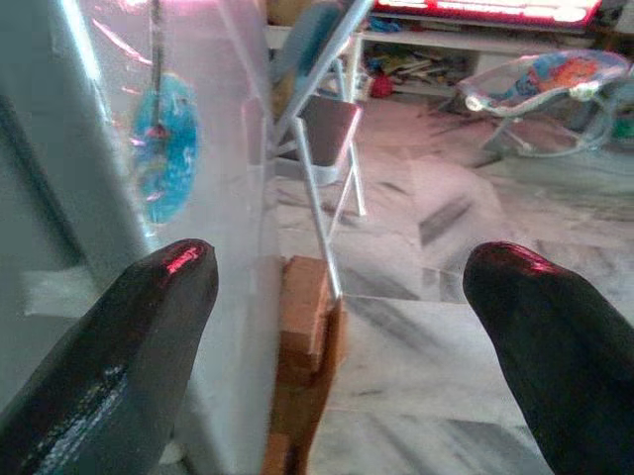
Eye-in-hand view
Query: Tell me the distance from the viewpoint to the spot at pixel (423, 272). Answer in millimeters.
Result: 1181
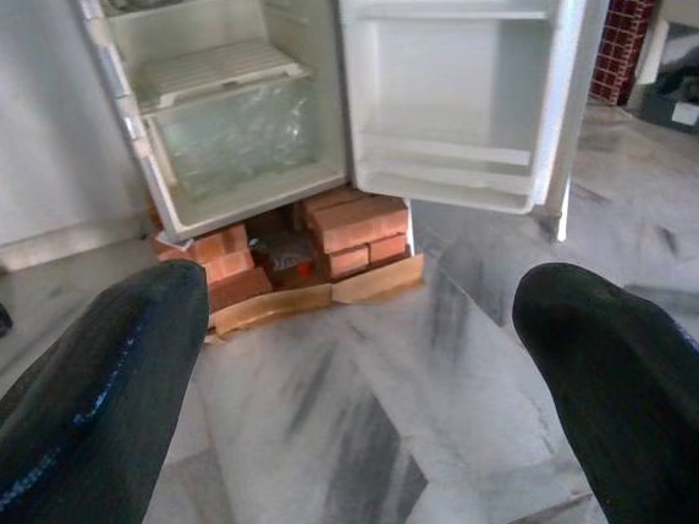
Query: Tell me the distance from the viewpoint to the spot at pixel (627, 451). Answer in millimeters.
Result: 71
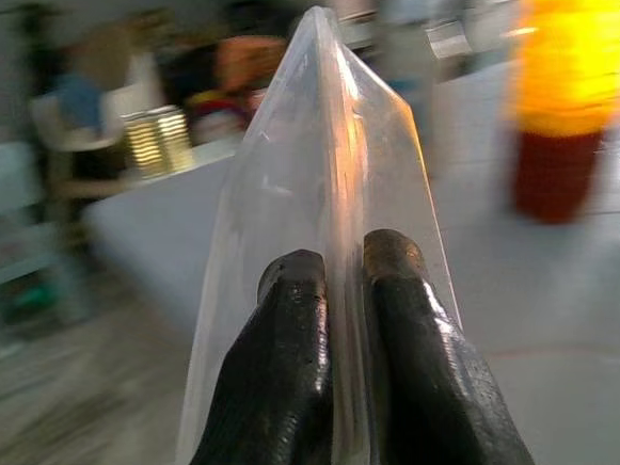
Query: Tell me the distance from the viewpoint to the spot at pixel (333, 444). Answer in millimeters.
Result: 68
